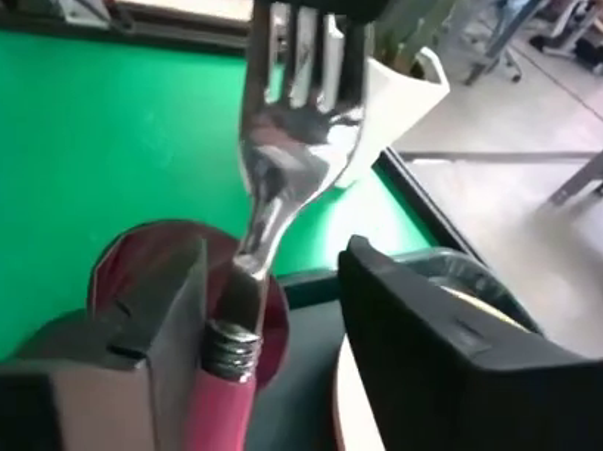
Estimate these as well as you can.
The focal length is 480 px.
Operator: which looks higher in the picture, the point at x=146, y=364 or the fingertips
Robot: The fingertips are higher in the picture.
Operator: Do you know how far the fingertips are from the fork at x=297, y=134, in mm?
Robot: Around 32 mm to the fork at x=297, y=134.
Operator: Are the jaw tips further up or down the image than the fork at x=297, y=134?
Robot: In the image, the jaw tips appear further down.
